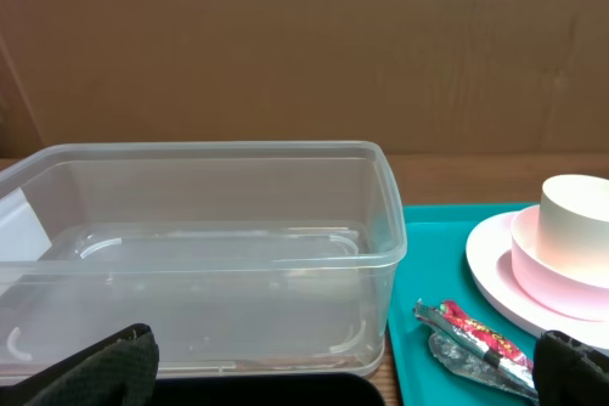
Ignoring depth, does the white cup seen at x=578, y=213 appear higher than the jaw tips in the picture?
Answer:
Yes.
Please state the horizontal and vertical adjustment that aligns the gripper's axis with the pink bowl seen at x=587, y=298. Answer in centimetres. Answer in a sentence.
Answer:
The sideways and vertical offset from the gripper's axis to the pink bowl seen at x=587, y=298 is 17.6 centimetres right and 11.4 centimetres down.
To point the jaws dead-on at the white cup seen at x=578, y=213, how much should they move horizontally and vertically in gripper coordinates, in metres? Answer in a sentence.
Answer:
To line the gripper up with the white cup seen at x=578, y=213 in its own frame, it should move 0.167 metres right and 0.057 metres down.
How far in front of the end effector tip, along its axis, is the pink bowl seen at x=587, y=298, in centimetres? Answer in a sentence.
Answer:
The approach depth from the fingertips to the pink bowl seen at x=587, y=298 is about 15.8 centimetres.
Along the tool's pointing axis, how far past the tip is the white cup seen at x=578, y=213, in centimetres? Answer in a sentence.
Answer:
Measured along the approach axis, the fingertips are short of the white cup seen at x=578, y=213 by 18.3 centimetres.
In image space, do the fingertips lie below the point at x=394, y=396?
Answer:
No.
